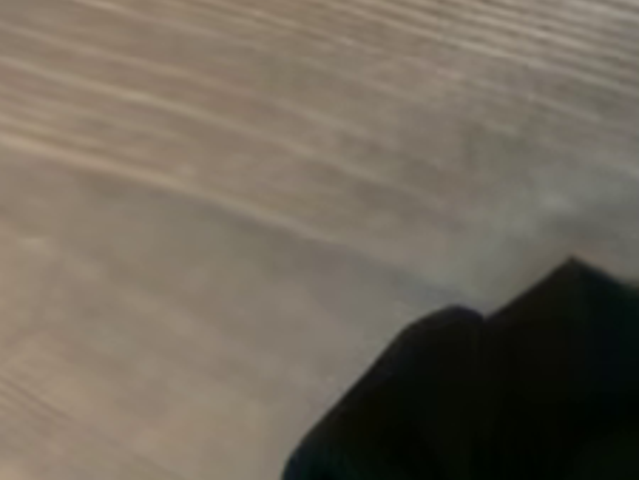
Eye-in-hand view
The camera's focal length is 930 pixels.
What is the distance between the camera and the surface at (308, 80)? Reply in plain English.
24.7 cm.
What depth would a depth sensor at the camera report for the surface at (626, 126)? Reply in plain English.
Maybe 21.2 cm.
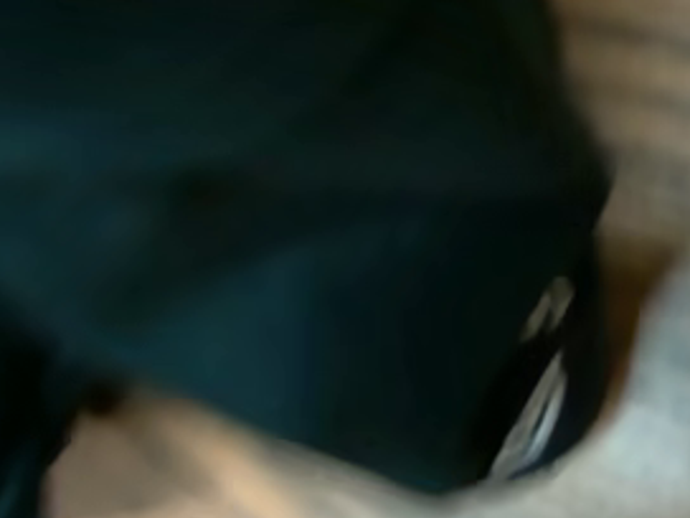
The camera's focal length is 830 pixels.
What is the distance between the camera and the surface at (688, 481)? Reply in plain English.
12.9 cm.
What depth would a depth sensor at the camera report for the surface at (648, 366)? Reply in plain English.
Maybe 13.5 cm.
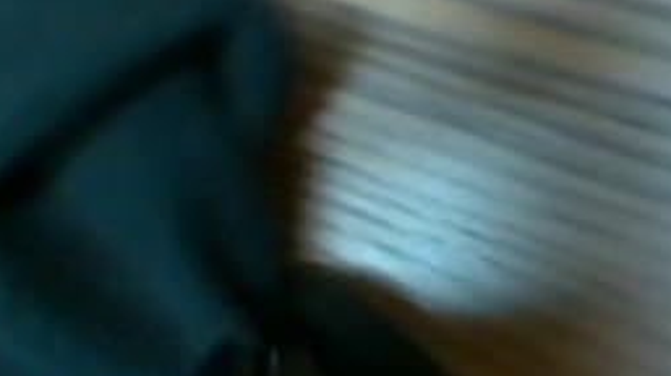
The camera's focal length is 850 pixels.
What is the distance between the camera and the surface at (24, 335)? Reply in plain English.
12.2 cm.
What depth would a depth sensor at the camera report for the surface at (322, 191)? Reply in plain English.
Maybe 11.5 cm.
